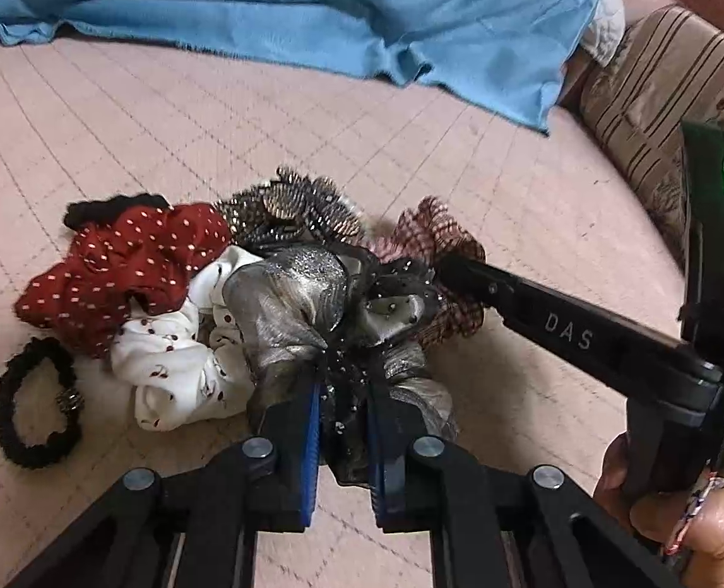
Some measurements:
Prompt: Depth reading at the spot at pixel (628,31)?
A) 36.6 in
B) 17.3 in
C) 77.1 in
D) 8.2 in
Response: B) 17.3 in

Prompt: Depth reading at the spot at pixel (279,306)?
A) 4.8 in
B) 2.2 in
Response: A) 4.8 in

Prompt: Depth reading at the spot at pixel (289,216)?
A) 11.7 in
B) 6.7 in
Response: B) 6.7 in

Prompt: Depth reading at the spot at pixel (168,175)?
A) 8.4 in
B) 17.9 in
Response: A) 8.4 in

